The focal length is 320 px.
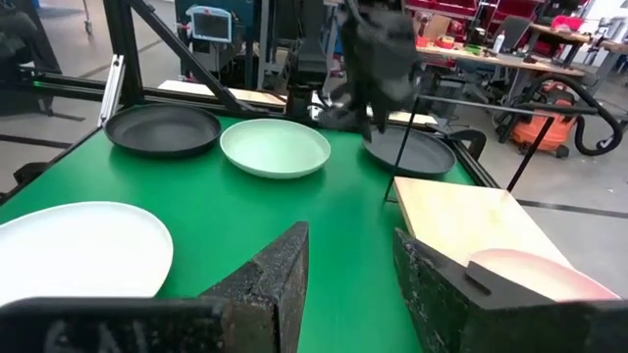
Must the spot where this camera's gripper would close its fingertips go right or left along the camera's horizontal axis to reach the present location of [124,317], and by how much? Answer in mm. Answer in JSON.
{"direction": "left", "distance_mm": 32}

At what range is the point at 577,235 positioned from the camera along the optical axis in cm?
181.9

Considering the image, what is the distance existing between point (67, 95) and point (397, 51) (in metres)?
0.659

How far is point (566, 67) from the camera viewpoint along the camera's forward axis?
9.242 ft

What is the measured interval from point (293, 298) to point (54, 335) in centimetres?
4.8

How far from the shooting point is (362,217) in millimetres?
460

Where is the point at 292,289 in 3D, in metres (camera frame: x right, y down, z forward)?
(-0.005, 0.027, 0.076)

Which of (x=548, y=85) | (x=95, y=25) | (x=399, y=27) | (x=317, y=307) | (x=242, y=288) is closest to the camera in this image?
(x=242, y=288)

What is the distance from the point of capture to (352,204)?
18.97 inches

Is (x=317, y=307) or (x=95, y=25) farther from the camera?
(x=95, y=25)

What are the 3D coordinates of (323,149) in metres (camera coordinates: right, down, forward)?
(0.014, -0.051, 0.578)

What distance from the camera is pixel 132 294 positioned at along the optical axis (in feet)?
0.976

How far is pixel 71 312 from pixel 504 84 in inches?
157.10

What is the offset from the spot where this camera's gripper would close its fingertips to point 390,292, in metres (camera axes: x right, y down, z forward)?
(0.073, 0.111, 0.246)

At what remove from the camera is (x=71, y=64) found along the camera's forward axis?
2.712 metres

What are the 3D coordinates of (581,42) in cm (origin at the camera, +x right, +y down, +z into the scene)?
(239.7, -121.8, 283.2)

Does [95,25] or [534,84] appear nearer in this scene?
[534,84]

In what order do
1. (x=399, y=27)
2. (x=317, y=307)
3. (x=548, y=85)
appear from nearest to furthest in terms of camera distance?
(x=317, y=307), (x=399, y=27), (x=548, y=85)

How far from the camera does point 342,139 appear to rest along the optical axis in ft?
2.180

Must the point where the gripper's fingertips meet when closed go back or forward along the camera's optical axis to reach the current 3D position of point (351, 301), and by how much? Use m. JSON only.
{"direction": "forward", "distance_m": 0.228}

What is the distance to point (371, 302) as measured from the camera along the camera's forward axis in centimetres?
34.1

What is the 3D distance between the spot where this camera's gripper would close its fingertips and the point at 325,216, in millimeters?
340

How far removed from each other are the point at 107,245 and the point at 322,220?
25.7cm

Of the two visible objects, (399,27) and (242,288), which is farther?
(399,27)

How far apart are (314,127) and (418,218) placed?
0.354 meters

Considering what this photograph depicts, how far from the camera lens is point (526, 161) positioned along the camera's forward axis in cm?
58.3

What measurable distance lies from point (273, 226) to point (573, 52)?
3.746 metres
